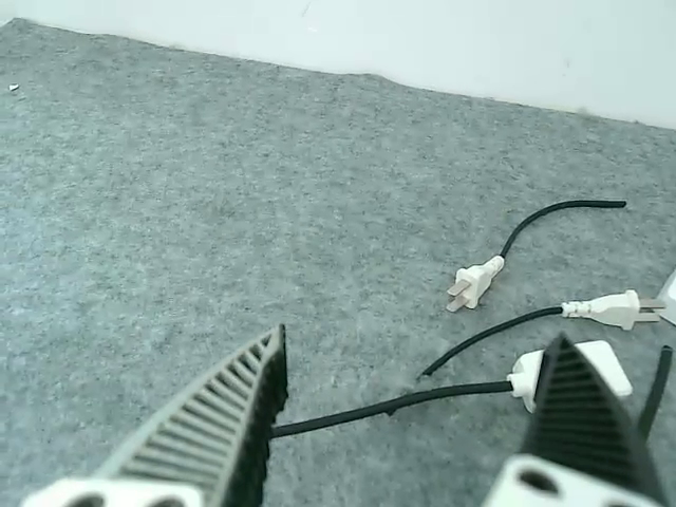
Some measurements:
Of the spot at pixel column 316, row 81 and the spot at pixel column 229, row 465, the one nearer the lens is the spot at pixel column 229, row 465.
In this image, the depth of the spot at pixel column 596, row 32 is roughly 36.8 cm.
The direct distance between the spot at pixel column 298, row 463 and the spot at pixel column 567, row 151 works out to 31.1 cm.
